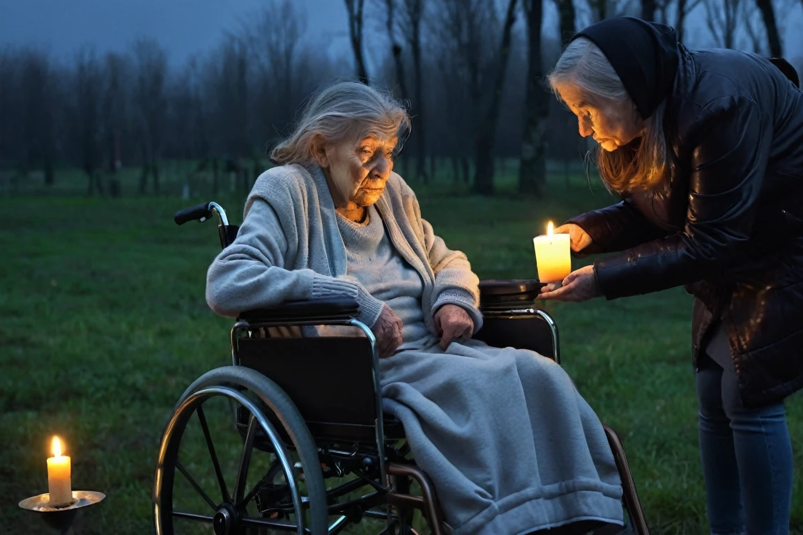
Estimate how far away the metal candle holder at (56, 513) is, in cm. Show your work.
Edges: (18, 504), (105, 496)
Physical size ≈ 22.6 cm
Apparent size = √((105 − 18)² + (504 − 496)²) = 87 px
Focal length ≈ 1000 px
Distance = focal length × physical size / apparent size = 1000 × 22.6 / 87 = 259.8 cm
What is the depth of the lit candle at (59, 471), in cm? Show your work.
Edges: (56, 435), (60, 507)
Physical size ≈ 18.6 cm
Apparent size = √((60 − 56)² + (507 − 435)²) = 72 px
Distance = focal length × physical size / apparent size = 1000 × 18.6 / 72 = 258.3 cm
